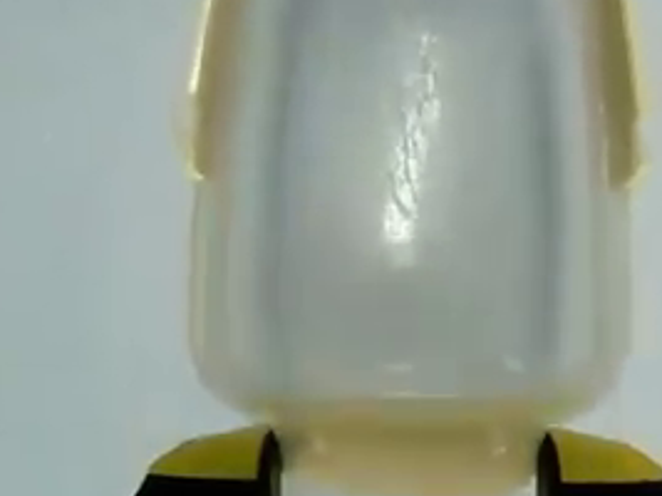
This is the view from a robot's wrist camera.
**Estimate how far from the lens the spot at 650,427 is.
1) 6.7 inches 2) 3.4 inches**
1) 6.7 inches

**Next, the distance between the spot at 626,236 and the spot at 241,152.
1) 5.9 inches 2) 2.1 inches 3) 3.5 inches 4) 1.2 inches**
1) 5.9 inches

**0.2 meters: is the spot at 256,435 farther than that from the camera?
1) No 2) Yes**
1) No

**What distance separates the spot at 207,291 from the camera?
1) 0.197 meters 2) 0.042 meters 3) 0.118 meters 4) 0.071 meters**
1) 0.197 meters

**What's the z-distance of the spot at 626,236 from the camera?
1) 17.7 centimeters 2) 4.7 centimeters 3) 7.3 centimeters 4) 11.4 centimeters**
1) 17.7 centimeters

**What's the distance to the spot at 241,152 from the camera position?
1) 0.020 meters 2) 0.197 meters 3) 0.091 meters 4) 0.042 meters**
2) 0.197 meters

